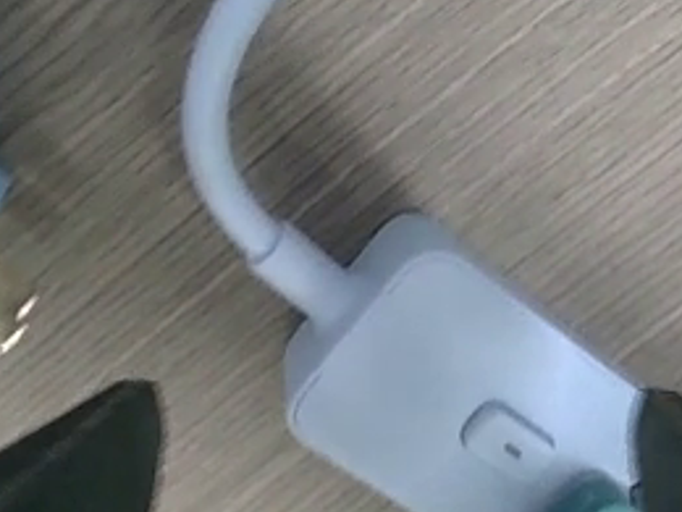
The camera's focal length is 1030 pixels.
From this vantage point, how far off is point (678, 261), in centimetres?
Approximately 20.9 centimetres
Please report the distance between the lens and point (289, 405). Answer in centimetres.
Approximately 18.2 centimetres
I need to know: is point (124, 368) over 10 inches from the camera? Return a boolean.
False
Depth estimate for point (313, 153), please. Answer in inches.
Approximately 7.6 inches
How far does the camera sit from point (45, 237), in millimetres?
Approximately 191 millimetres
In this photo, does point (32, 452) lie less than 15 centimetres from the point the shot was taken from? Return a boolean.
True
